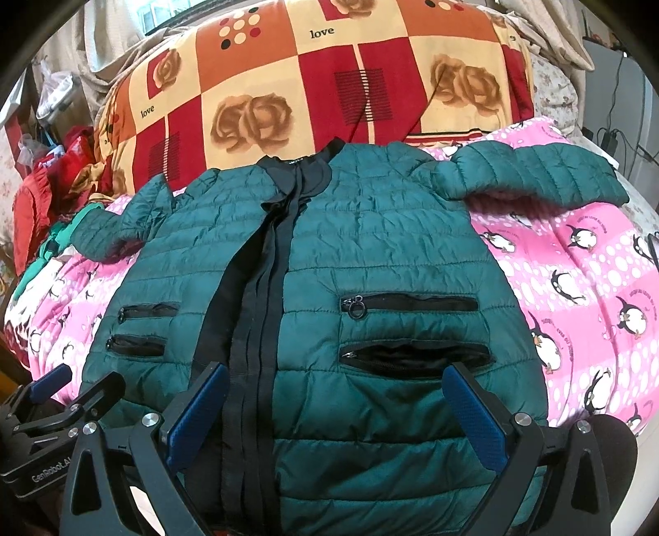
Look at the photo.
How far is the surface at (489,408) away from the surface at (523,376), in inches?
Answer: 4.3 inches
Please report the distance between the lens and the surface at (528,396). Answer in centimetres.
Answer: 12.7 centimetres
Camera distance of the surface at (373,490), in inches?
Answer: 5.0 inches
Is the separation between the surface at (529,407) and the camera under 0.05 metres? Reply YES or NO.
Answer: NO
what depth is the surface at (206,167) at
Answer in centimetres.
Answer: 49.8 centimetres
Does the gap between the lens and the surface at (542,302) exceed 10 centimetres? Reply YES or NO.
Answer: YES
